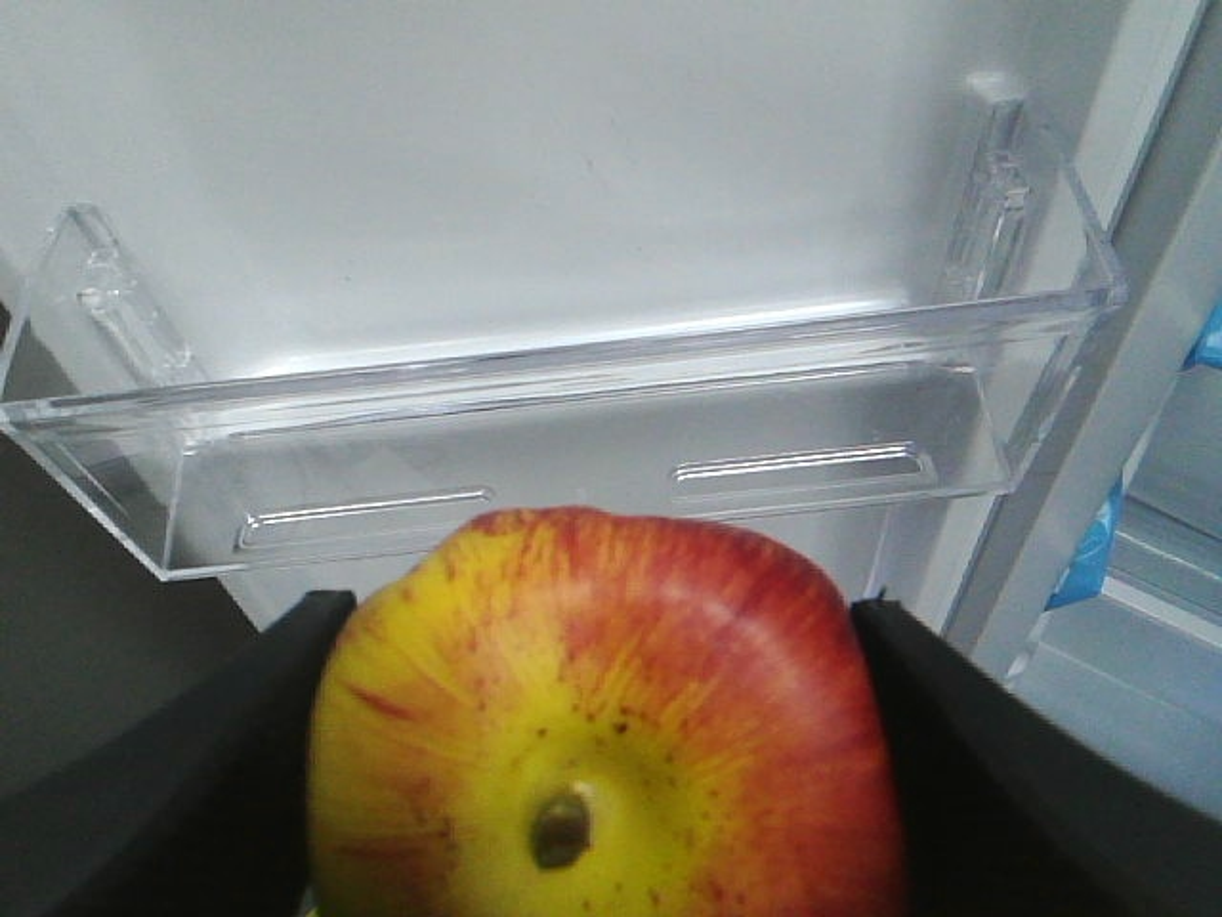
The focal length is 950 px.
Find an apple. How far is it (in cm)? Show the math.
Location: (596, 711)
Edge pixels: (316, 712), (875, 712)
Size in the image = 875 - 316 = 559 px
Physical size ≈ 5.5 cm
Distance = focal length × physical size / size in the image = 950 × 5.5 / 559 = 9.3 cm
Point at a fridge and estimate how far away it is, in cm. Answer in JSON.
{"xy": [850, 281], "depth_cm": 34.0}
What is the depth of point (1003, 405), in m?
0.310
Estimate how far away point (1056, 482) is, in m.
0.437
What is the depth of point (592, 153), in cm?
29.0
